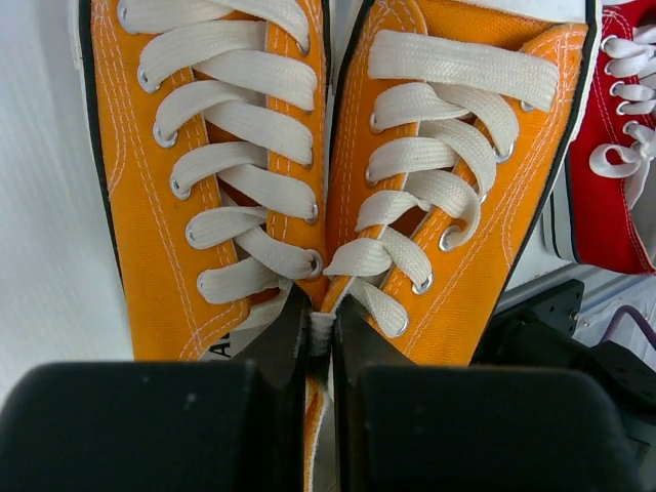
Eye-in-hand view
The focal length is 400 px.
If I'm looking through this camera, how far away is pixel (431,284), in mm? 129
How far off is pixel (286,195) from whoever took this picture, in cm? 12.1
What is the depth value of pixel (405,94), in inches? 4.5
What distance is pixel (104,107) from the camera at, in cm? 12.7
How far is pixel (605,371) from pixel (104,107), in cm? 32.0
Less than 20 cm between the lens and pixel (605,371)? no
